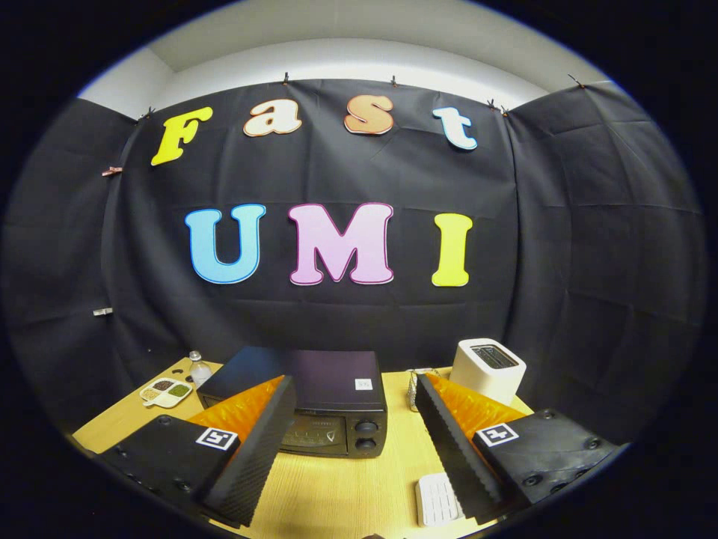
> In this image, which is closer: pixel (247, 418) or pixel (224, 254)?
pixel (247, 418)
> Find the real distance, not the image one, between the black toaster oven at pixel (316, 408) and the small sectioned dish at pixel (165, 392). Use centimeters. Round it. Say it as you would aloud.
fifty-three centimetres
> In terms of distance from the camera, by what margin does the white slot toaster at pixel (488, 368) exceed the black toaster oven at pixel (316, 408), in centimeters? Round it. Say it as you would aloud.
twelve centimetres
